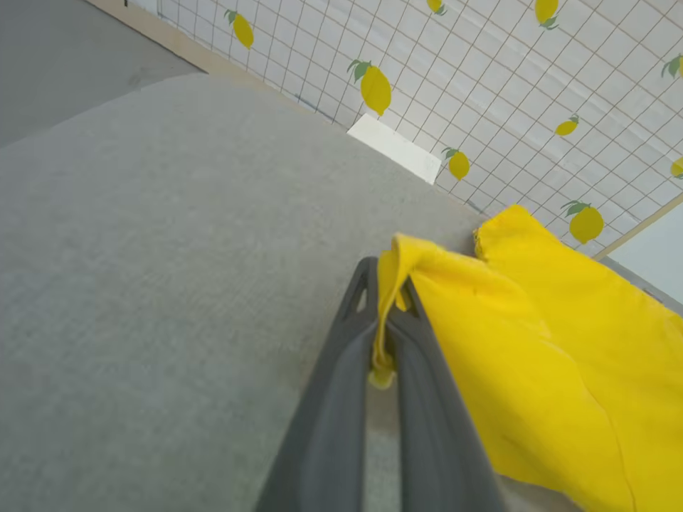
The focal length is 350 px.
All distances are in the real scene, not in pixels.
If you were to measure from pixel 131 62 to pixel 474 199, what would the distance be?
884 mm

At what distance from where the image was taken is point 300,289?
0.668 ft

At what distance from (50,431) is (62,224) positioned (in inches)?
4.10

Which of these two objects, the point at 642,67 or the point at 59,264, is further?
the point at 642,67

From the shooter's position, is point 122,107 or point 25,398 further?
point 122,107

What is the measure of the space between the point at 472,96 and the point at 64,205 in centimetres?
72.1

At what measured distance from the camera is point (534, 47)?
1.947 feet

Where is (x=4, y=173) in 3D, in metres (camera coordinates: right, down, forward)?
(-0.192, -0.047, 0.201)

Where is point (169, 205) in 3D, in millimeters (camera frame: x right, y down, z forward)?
(-102, -31, 213)

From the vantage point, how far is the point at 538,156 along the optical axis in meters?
0.717

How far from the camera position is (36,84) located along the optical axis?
683 mm

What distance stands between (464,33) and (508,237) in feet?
1.733

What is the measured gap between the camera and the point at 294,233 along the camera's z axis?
0.745ft

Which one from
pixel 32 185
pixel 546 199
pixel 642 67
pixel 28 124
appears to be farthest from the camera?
pixel 546 199

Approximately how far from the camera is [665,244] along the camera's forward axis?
2.952 feet

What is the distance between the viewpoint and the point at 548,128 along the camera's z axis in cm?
67.3

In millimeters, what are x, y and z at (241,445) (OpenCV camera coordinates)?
(-42, 80, 150)

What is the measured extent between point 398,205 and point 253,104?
6.27 inches

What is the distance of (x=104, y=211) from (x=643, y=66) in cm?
81.7

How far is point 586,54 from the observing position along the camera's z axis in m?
0.570

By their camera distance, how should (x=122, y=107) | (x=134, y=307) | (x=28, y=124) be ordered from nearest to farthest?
1. (x=134, y=307)
2. (x=122, y=107)
3. (x=28, y=124)

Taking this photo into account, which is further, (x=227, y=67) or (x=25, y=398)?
(x=227, y=67)

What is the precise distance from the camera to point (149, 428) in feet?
0.474
